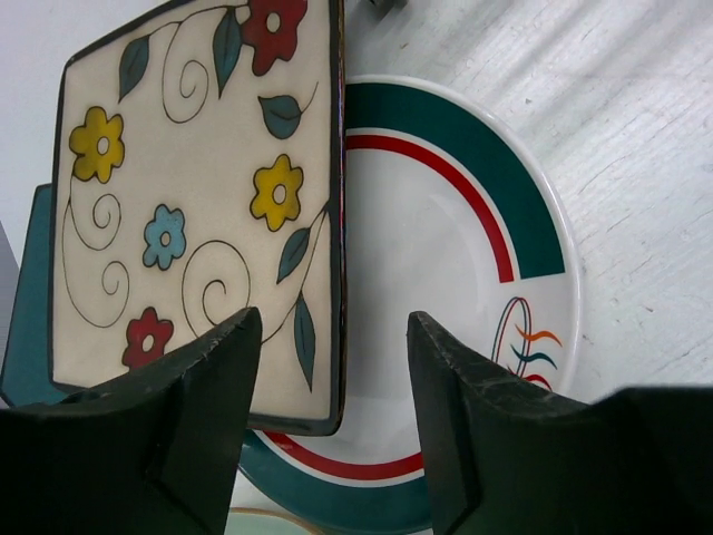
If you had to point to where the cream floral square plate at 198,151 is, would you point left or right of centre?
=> Left.
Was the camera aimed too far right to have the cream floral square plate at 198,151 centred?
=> Yes.
